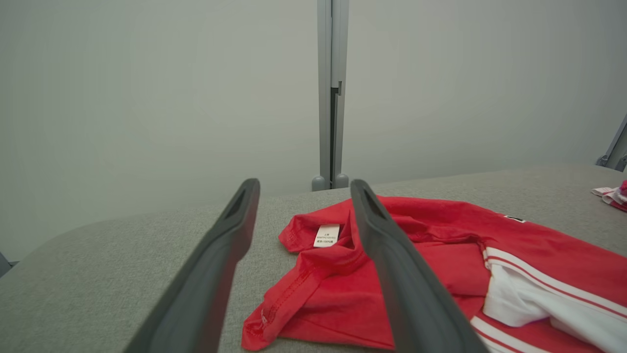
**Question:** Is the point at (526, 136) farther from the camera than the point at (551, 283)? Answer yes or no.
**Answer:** yes

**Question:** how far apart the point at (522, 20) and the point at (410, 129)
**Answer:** 0.385 m

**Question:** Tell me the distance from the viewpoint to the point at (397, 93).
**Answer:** 0.628 m

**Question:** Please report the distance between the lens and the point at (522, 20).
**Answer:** 0.582 m

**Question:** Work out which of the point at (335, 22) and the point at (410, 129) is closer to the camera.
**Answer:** the point at (335, 22)

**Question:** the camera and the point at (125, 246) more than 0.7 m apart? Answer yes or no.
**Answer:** no

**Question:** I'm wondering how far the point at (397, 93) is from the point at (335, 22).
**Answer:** 0.236 m

